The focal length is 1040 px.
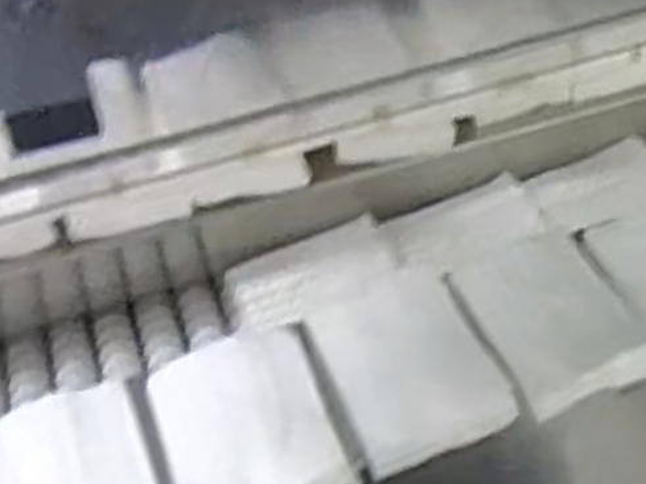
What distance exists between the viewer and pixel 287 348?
0.546m

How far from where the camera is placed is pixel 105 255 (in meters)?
0.731

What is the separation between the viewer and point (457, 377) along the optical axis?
0.499 meters

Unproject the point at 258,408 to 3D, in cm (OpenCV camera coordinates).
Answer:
(-3.0, 7.9, 51.2)

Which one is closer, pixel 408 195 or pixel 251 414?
pixel 251 414

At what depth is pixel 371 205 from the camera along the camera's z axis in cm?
68.4

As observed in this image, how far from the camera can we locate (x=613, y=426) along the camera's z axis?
996mm

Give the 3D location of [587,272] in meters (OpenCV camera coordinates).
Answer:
(0.144, 0.017, 0.561)

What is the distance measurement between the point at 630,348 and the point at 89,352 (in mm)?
337

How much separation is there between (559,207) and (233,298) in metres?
0.219

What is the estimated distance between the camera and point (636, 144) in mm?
716

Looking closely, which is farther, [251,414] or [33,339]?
[33,339]

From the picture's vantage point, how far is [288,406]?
51.3cm

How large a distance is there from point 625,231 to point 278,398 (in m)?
0.220

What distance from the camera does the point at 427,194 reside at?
2.263 ft

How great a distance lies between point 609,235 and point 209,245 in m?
0.284

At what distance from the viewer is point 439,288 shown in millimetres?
566

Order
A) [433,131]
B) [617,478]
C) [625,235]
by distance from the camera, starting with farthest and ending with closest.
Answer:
1. [617,478]
2. [433,131]
3. [625,235]

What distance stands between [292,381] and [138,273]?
8.89 inches

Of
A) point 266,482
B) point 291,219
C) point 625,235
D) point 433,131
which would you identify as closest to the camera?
point 266,482

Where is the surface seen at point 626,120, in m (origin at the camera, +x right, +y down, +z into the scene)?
(0.213, -0.084, 0.709)

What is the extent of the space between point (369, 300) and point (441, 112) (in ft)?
0.566
